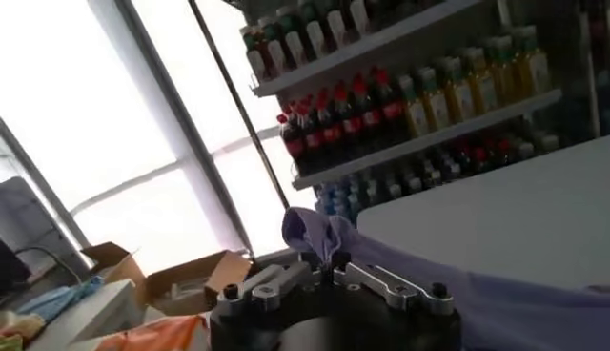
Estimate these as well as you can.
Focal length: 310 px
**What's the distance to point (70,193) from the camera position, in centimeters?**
215 cm.

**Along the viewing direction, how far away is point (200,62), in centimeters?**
169 cm.

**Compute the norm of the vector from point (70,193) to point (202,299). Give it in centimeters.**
121 cm.

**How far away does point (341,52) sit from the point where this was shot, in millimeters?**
997 mm.

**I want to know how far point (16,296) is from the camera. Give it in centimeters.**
177 cm.

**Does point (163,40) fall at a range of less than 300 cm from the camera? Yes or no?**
Yes.

